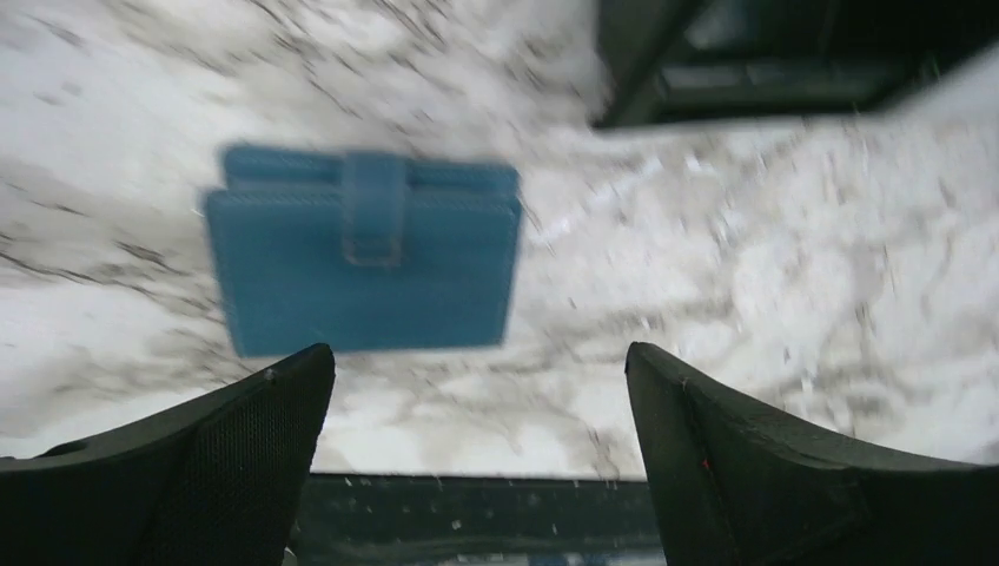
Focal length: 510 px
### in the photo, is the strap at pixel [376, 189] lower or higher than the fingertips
higher

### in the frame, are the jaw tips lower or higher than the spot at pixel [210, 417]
higher

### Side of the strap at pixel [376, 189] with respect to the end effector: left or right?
left

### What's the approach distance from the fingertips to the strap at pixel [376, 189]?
roughly 4.9 cm

